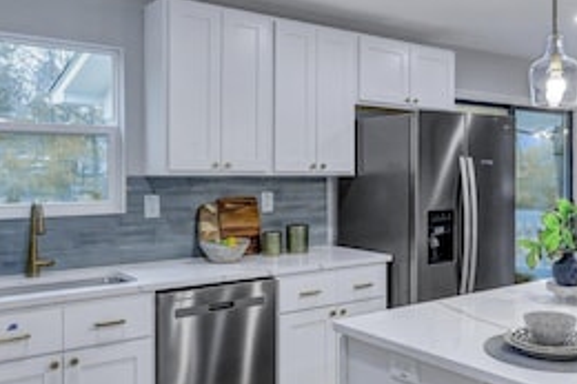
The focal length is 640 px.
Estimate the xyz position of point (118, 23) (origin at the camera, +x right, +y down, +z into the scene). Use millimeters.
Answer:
(-871, -901, 3530)

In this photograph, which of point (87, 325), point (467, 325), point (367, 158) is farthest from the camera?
point (367, 158)

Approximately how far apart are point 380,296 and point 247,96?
1.39m

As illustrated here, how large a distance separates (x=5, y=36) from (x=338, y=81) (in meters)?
1.77

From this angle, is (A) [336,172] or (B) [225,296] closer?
(B) [225,296]

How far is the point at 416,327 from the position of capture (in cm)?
200

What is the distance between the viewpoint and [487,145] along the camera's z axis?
4.00 metres

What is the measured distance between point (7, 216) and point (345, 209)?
6.36 feet

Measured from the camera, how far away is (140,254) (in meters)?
3.60

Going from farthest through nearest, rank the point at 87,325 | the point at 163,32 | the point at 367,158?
1. the point at 367,158
2. the point at 163,32
3. the point at 87,325

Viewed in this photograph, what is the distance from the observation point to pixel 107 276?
10.8ft

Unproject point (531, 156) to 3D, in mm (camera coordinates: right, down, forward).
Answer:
(2192, -320, 5429)

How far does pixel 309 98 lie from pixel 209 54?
2.16 ft

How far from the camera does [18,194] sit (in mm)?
3343

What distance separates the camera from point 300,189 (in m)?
4.12

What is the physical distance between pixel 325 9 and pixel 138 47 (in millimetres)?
1148

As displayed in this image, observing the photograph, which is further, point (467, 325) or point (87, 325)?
point (87, 325)

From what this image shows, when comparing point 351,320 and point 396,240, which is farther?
point 396,240

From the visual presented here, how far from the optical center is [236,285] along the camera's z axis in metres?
3.22

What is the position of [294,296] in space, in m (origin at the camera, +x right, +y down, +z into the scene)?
(0.05, 0.55, 3.41)

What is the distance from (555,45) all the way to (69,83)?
2.43 m

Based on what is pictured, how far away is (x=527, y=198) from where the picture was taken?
5.32 m

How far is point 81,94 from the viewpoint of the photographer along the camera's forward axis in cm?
350
